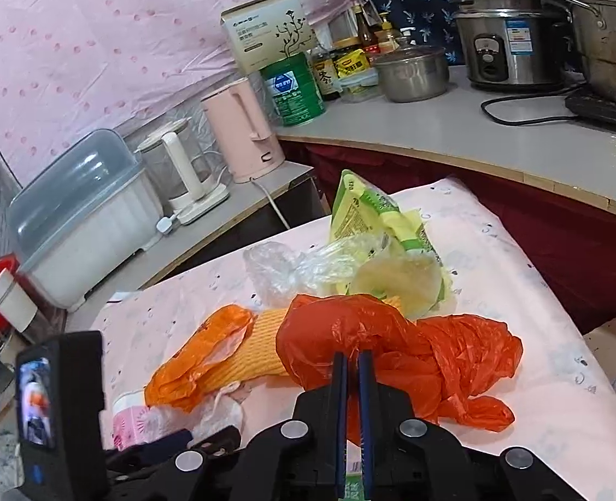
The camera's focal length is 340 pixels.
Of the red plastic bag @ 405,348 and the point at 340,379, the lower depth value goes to the point at 340,379.
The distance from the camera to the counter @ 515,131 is 44 cm.
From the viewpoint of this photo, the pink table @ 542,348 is 20 cm away.
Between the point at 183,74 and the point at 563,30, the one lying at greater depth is the point at 183,74.
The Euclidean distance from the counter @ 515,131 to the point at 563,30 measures 36 cm.
